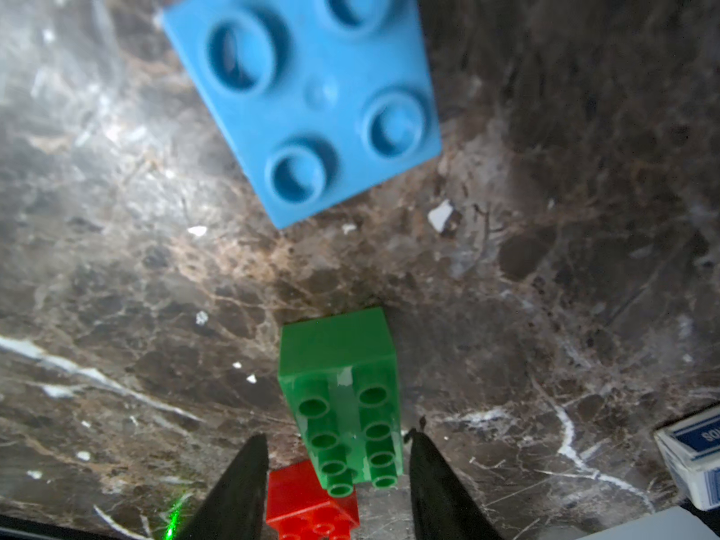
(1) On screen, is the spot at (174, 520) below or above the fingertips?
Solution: below
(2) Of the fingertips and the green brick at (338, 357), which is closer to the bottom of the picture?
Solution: the fingertips
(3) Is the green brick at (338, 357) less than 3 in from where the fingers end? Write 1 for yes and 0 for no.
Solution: 1
